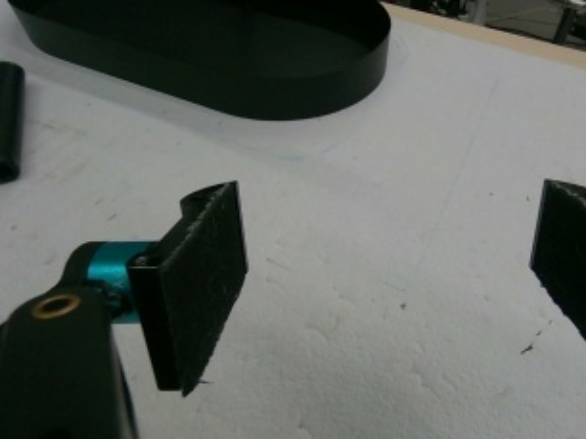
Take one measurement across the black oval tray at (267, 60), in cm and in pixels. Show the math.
Actual size ≈ 22.7 cm
Edge pixels: (64, 59), (385, 59)
Size in the image = 385 − 64 = 321 px
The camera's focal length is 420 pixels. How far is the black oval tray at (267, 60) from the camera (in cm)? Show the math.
Distance = focal length × actual size / size in the image = 420 × 22.7 / 321 = 29.7 cm
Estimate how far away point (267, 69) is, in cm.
29.9
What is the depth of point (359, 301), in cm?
18.0
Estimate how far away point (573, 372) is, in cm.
16.4
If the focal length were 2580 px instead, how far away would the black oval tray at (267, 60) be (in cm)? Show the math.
Distance = focal length × actual size / size in the image = 2580 × 22.7 / 321 = 182.4 cm
